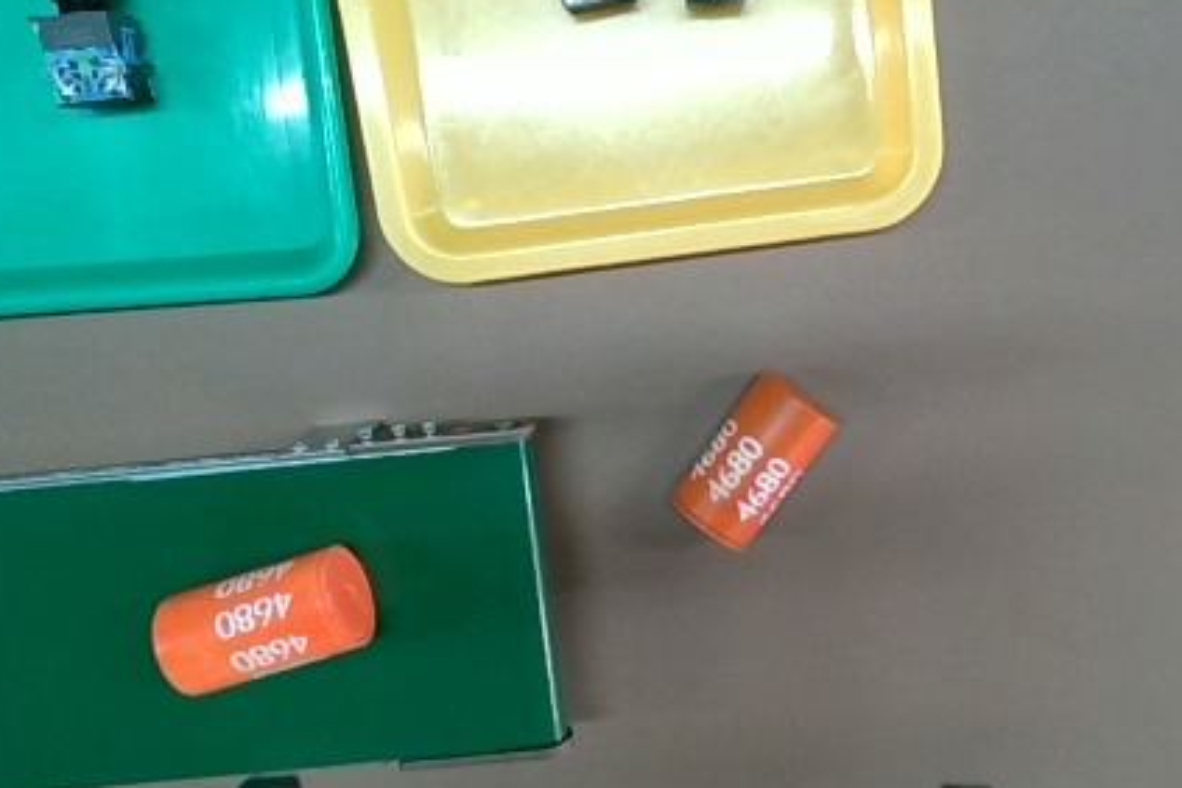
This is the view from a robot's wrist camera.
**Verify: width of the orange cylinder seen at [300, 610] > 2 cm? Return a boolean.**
true

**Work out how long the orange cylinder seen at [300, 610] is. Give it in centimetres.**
Best guess, 9.6 cm.

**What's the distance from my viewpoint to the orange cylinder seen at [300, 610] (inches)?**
18.6 in or so.

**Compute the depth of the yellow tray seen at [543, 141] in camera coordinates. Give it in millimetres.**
About 524 mm from the camera.

